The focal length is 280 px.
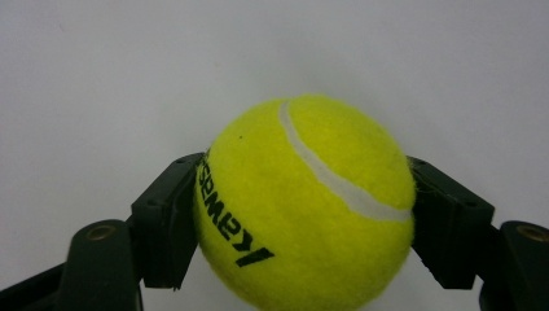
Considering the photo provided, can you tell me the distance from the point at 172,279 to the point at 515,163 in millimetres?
187

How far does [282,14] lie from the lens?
0.560 feet

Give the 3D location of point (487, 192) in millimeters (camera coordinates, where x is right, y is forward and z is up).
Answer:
(118, 154, -21)

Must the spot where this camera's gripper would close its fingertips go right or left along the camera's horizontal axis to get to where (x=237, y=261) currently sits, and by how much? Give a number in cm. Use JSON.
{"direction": "left", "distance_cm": 1.8}

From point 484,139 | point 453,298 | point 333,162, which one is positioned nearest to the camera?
point 333,162

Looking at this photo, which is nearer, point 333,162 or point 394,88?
point 333,162

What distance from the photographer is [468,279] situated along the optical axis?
0.07m

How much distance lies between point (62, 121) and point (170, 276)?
0.13m

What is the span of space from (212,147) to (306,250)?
3.9cm

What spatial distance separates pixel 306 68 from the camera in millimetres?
164

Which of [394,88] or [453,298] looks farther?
[394,88]

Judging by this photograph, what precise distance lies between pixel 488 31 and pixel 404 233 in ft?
0.59

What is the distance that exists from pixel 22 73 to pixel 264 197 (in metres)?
0.17

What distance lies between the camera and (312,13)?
6.78 inches

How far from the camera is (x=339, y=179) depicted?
0.06 meters

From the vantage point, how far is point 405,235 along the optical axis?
0.07 metres

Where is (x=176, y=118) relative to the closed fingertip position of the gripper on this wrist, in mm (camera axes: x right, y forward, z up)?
(-62, 40, 26)

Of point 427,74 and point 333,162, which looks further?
point 427,74

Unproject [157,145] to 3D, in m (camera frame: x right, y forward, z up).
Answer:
(-0.062, 0.148, 0.005)

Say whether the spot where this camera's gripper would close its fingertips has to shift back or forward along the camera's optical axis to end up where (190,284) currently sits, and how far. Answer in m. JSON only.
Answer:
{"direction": "forward", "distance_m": 0.022}

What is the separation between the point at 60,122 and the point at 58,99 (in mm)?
13

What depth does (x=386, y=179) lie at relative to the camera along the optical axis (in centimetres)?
6.8

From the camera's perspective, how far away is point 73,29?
0.16 metres

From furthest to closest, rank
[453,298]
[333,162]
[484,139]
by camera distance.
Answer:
[484,139], [453,298], [333,162]

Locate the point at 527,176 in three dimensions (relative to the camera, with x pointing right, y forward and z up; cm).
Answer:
(14.3, 15.7, -1.2)

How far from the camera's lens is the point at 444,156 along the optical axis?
0.515 feet

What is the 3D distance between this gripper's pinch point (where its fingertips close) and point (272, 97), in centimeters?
6.1
